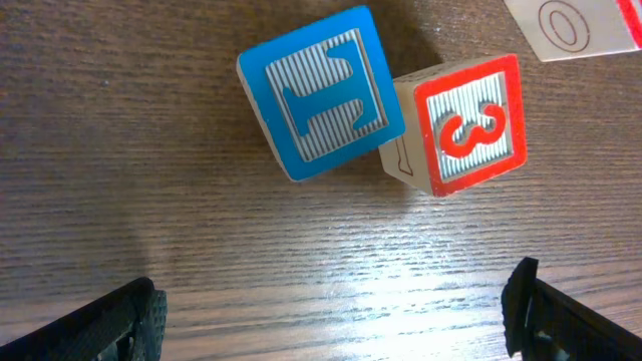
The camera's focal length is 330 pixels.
If the block at (x=315, y=75) tows the cube at (x=572, y=28) behind it, which way is the pair heading in the image, right or left?
Left.
From the camera's view, which side of the cube at (x=572, y=28) should I push, left or right, to slide it toward the block at (x=315, y=75)?
Right.
